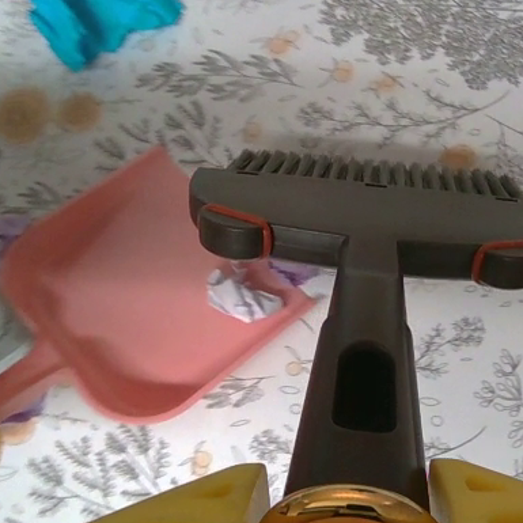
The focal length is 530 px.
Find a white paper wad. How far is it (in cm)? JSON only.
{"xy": [245, 296], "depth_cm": 30.6}
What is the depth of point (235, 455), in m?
0.301
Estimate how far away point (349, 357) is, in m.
0.115
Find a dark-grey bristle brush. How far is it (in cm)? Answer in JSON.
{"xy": [374, 211], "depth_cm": 19.2}
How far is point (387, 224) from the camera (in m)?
0.184
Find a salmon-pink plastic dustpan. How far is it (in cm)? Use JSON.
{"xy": [129, 313], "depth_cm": 31.3}
